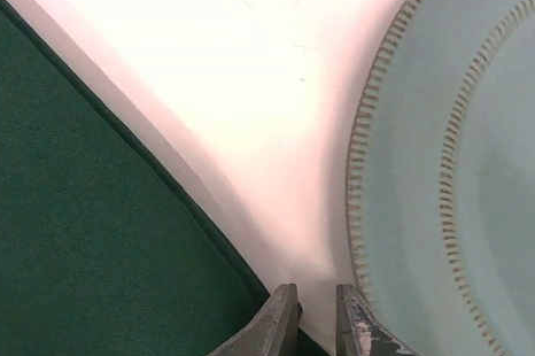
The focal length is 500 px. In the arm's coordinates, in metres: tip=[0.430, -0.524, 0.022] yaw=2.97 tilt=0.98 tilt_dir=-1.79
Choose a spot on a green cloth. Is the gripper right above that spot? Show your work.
Green cloth: at (32, 264)
Going straight down, the gripper lands at: (316, 294)
Offset right in the image: about -0.077 m
Offset up in the image: about 0.009 m
Image right, in the arm's axes = (cos(yaw), sin(yaw)) = (cos(2.97), sin(2.97)) = (-0.985, 0.171)
Image up, in the arm's axes = (-sin(yaw), cos(yaw)) = (-0.171, -0.985)
Move = offset right * image right + offset up * image up = -0.077 * (-0.985, 0.171) + 0.009 * (-0.171, -0.985) = (0.074, -0.022) m
Target = tip + move = (0.430, -0.524) + (0.074, -0.022) = (0.504, -0.546) m
Length of the move = sqrt(0.074^2 + (-0.022)^2) = 0.077 m
Lined up (within 0.02 m)? 0.077 >= 0.02, so no
